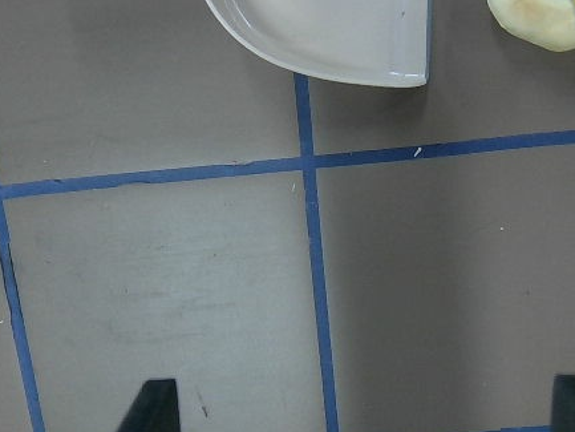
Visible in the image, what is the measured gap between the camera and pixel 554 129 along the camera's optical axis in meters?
0.45

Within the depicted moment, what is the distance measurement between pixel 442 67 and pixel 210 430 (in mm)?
335

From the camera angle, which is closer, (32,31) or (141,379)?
(32,31)

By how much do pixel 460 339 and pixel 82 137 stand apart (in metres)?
0.32

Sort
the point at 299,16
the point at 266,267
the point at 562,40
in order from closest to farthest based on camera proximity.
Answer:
the point at 562,40 < the point at 299,16 < the point at 266,267

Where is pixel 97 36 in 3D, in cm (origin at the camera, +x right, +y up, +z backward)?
(-13.5, 12.8, -45.3)

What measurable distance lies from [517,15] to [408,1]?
0.07m

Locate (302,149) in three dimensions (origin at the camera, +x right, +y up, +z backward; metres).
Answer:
(0.011, 0.049, -0.460)

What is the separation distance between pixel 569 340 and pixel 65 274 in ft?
1.29

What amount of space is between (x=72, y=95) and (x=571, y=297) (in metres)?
0.40

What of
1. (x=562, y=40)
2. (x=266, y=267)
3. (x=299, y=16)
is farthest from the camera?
(x=266, y=267)

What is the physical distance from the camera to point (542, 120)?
1.470 feet

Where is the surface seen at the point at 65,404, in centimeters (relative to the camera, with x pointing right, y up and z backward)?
(-17.8, -15.2, -50.5)

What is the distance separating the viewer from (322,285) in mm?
477

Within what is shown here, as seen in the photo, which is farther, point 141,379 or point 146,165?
point 141,379

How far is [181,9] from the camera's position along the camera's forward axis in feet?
1.47

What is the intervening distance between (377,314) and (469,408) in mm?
109

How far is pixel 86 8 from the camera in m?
0.45

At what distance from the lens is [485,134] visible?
452mm

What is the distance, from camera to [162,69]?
45.5 cm

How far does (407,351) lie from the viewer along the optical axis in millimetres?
483

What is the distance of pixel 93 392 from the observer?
1.647ft
